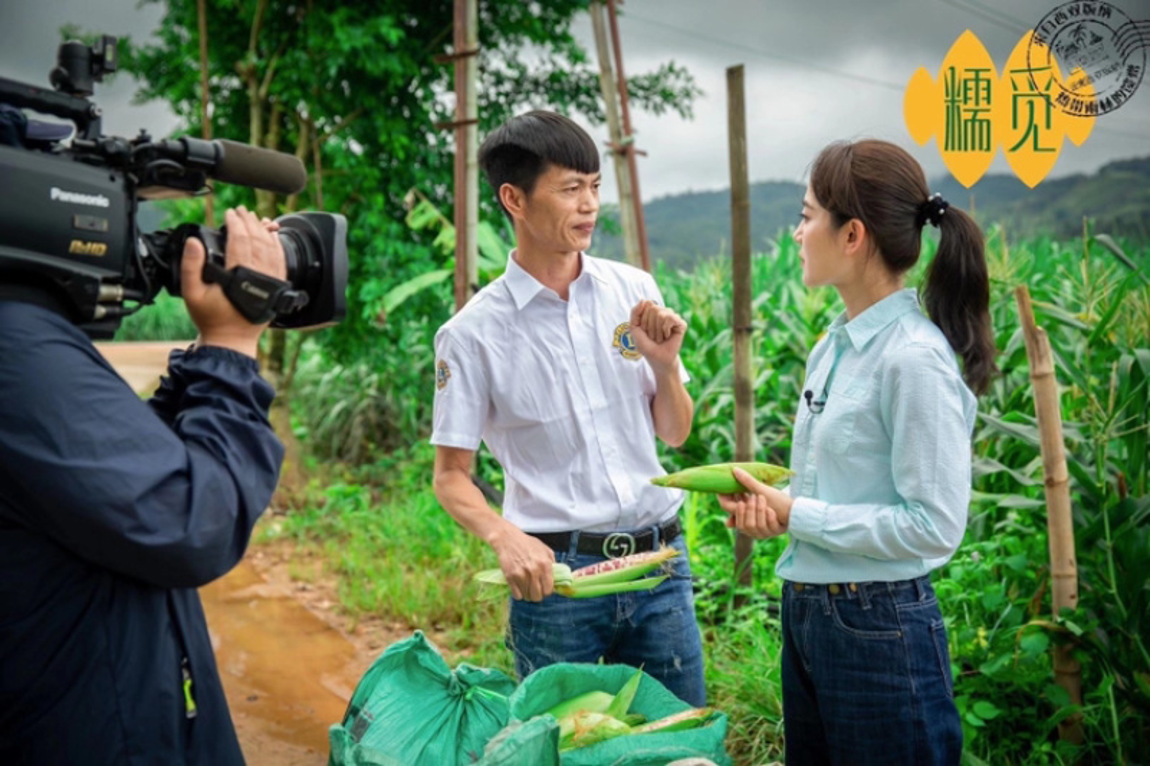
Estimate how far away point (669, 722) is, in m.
1.734
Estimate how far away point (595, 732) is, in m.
1.678
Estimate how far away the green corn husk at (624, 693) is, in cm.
178.7
